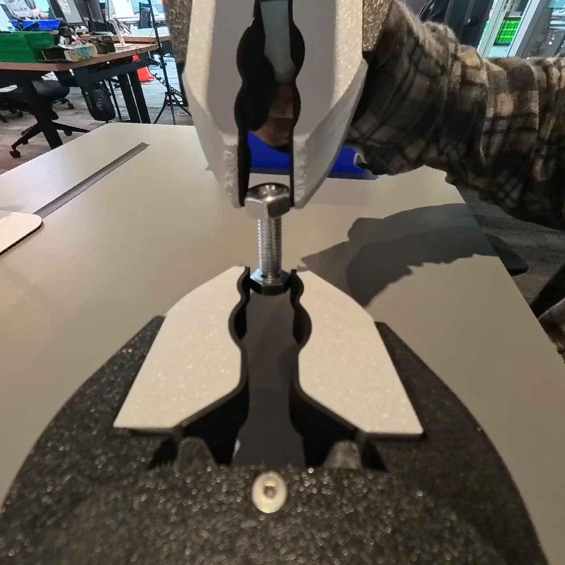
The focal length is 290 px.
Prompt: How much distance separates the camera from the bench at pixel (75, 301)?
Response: 10.9 inches

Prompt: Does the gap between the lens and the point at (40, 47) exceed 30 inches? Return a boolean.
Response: true

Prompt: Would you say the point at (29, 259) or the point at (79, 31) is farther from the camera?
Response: the point at (79, 31)

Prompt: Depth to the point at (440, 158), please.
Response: 12.3 inches

